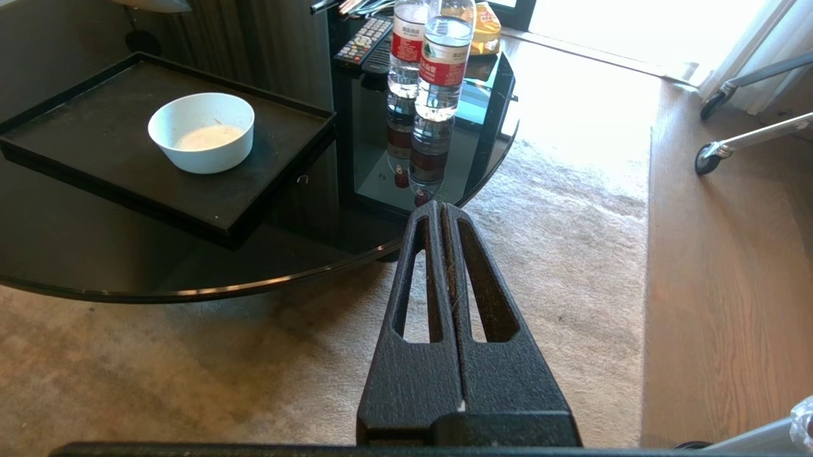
Prompt: What width must the gripper clear to close on the bowl?
Response: about 12.0 centimetres

Prompt: Which one is farther, camera-wise: the bowl or the rug?
Response: the rug

Prompt: what is distance of the tray to the camera
Response: about 51.8 centimetres

Prompt: Estimate how far the bowl located at (201, 125) lies from the tray located at (77, 138) in the physical scene.
Response: about 15.0 centimetres

